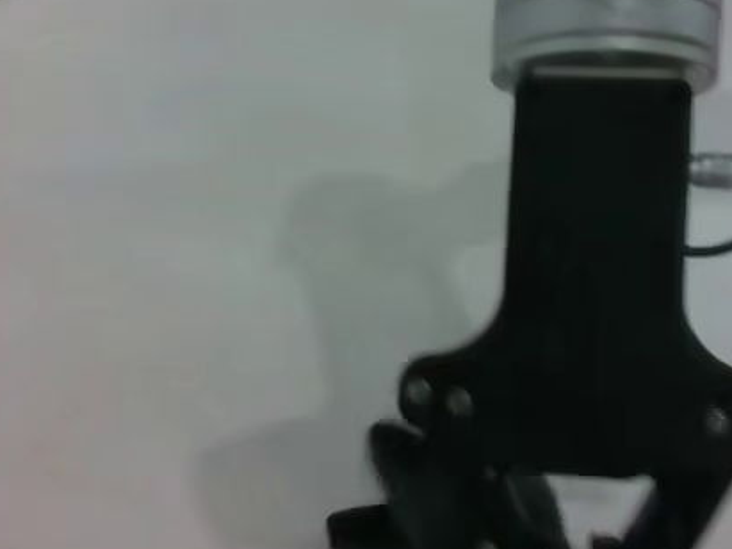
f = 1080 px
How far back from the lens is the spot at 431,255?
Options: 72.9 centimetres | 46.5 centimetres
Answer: 46.5 centimetres
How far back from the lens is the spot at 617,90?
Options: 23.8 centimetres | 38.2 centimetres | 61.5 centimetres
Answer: 23.8 centimetres
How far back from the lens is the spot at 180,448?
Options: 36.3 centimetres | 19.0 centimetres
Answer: 36.3 centimetres
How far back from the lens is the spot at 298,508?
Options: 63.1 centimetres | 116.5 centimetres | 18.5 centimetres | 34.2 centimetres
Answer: 34.2 centimetres
